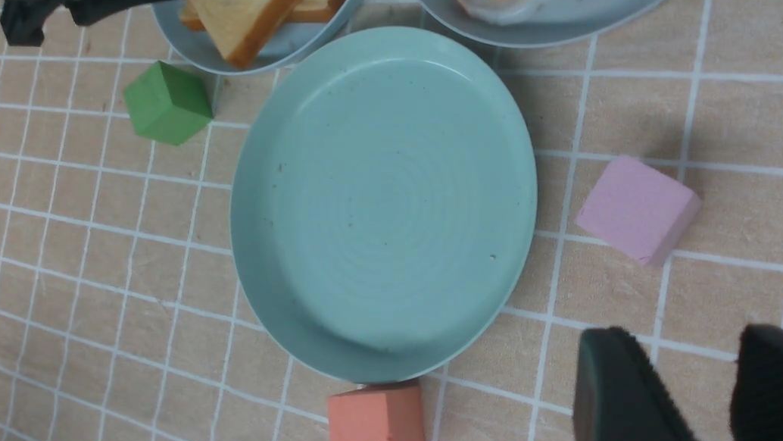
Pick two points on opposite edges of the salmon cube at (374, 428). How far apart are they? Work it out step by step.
Actual size ≈ 4.6 cm
Edge pixels: (329, 433), (423, 424)
Size in the image = √((423 − 329)² + (433 − 424)²) = 94 px
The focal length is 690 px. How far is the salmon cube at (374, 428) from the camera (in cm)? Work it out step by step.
Distance = focal length × actual size / size in the image = 690 × 4.6 / 94 = 33.8 cm
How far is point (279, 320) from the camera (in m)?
0.38
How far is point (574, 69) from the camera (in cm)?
33.3
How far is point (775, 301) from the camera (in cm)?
28.1
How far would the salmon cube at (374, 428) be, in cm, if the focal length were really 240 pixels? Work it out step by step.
Distance = focal length × actual size / size in the image = 240 × 4.6 / 94 = 11.7 cm
